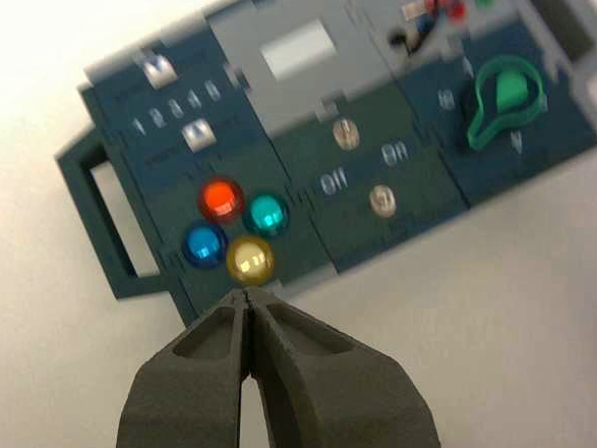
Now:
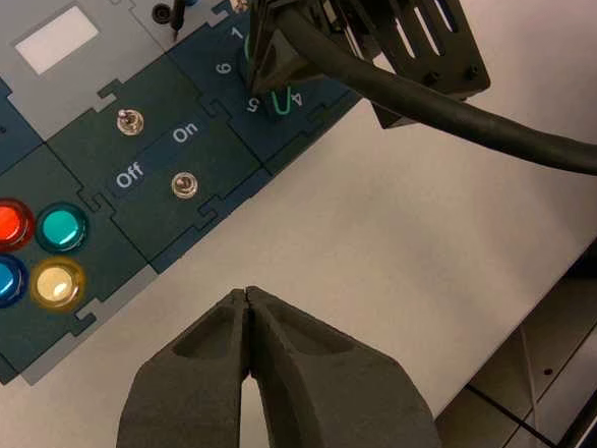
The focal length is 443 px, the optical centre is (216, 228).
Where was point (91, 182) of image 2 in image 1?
[298, 179]
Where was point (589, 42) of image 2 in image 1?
out of view
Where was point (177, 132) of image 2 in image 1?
[386, 149]
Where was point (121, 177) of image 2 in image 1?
[325, 179]
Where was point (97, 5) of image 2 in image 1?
[337, 22]
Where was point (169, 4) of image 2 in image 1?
[407, 30]
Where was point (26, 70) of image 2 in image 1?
[266, 71]
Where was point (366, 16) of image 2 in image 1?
moved
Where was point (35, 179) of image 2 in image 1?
[252, 166]
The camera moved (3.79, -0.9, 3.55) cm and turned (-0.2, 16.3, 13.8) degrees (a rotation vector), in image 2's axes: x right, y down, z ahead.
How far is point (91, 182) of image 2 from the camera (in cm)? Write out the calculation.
In image 1: (298, 179)
Lens distortion: small
With the camera's turn undone = (298, 179) rotated by (0.2, -16.3, -13.8) degrees = (158, 175)
Parallax in x = 158 - 91 = 67 px
Pixels from centre = 158 - 216 = -58 px
Depth = (focal length · move right - pixels from centre · move ahead) / parallax = (443 · 3.79 - (-58) · 3.55) / 67 = (1678.97 - (-205.9)) / 67 = 1884.87 / 67 = 28.1 cm
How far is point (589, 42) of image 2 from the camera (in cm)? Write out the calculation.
In image 1: out of view, so can't triangulate
Depth ≈ 46.6 cm
